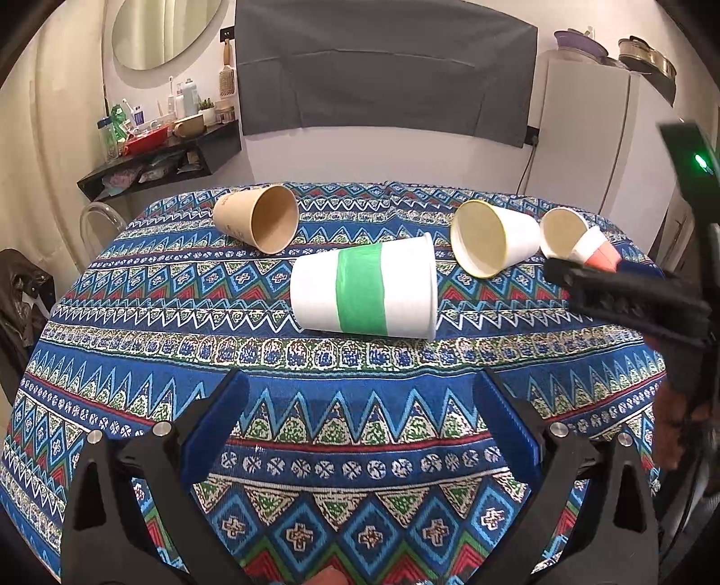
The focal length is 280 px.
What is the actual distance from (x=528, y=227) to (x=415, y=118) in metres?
0.867

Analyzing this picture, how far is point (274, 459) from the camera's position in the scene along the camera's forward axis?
0.440 ft

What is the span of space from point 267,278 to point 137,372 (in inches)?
5.86

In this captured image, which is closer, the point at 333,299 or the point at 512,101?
the point at 333,299

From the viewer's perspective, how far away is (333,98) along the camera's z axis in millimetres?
821

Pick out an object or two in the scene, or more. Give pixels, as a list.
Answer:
- salmon-red band [603,257]
- green band [364,290]

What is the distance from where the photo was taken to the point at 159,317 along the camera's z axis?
208 mm

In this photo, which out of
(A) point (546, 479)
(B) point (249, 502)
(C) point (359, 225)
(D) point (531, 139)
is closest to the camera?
(A) point (546, 479)

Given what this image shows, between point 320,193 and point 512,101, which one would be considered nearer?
point 320,193

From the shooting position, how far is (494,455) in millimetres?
134

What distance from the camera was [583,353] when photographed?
0.620ft

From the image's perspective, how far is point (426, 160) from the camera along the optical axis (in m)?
1.003

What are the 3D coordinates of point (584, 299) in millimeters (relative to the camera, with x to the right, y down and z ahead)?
(107, 3, 100)

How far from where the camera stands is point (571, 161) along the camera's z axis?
73.0 centimetres

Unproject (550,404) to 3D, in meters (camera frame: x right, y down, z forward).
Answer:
(0.141, 0.082, 0.157)

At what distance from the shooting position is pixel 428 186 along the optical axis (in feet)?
1.440

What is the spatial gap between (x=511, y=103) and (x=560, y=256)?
960 mm

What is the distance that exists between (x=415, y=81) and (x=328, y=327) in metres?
1.017
